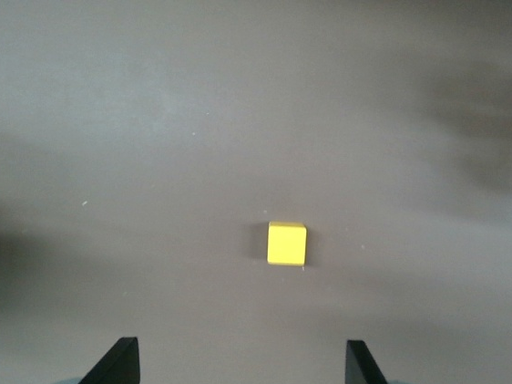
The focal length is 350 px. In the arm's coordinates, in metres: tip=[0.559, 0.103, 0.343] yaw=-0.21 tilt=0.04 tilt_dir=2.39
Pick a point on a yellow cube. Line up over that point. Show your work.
Yellow cube: at (288, 236)
Spot straight below the gripper: (267, 244)
Error right in the picture ≈ 0.028 m
Error up in the picture ≈ 0.010 m
Picture right, in the arm's axes = (cos(yaw), sin(yaw)) = (cos(-0.21), sin(-0.21)) = (0.978, -0.208)
Picture up, in the arm's axes = (-sin(yaw), cos(yaw)) = (0.208, 0.978)
Move = error right * picture right + error up * picture up = 0.028 * (0.978, -0.208) + 0.010 * (0.208, 0.978) = (0.029, 0.004) m
Target = tip + move = (0.559, 0.103) + (0.029, 0.004) = (0.588, 0.107) m
Distance to move = sqrt(0.029^2 + 0.004^2) = 0.029 m
Lined up before moving (within 0.02 m)? 0.029 >= 0.02, so no
